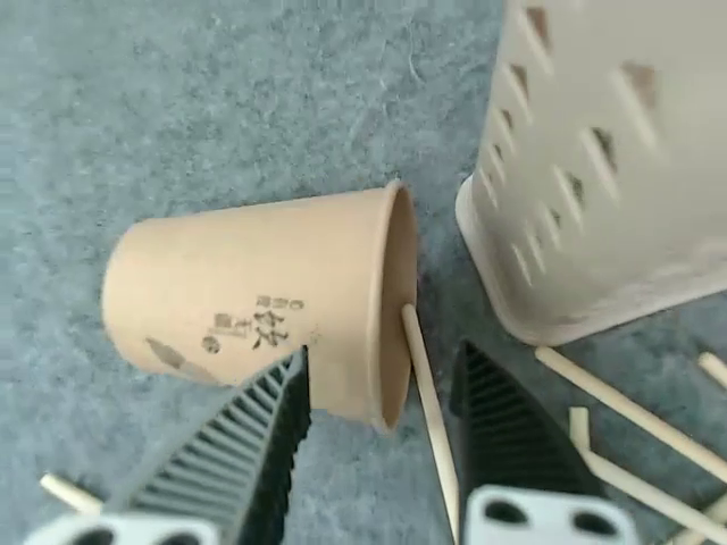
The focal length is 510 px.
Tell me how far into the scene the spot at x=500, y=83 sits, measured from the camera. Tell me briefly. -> Looks like 117 millimetres.
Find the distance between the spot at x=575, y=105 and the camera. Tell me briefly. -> Depth: 88 millimetres.
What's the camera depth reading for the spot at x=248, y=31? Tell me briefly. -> 231 millimetres, roughly.
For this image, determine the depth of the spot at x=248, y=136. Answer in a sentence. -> It's about 217 millimetres away.
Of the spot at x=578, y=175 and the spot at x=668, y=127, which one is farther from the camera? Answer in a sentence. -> That would be the spot at x=578, y=175.
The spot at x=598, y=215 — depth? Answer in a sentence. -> The camera is 95 millimetres from the spot at x=598, y=215.
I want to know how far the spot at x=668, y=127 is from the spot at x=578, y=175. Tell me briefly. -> Around 28 millimetres, point to point.
